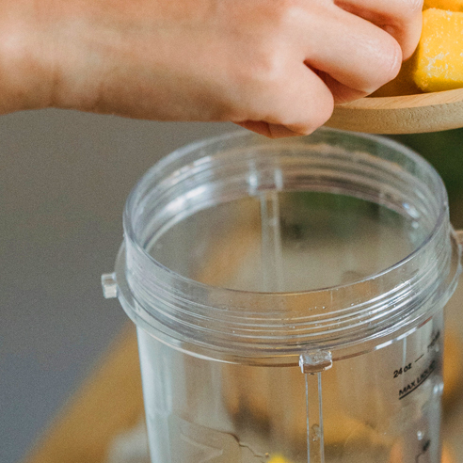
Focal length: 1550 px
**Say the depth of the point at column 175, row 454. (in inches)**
Around 20.4 inches.

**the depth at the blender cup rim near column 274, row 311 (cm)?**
I'd say 46.9 centimeters.

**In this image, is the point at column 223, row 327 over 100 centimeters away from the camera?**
no

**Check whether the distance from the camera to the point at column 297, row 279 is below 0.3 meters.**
no

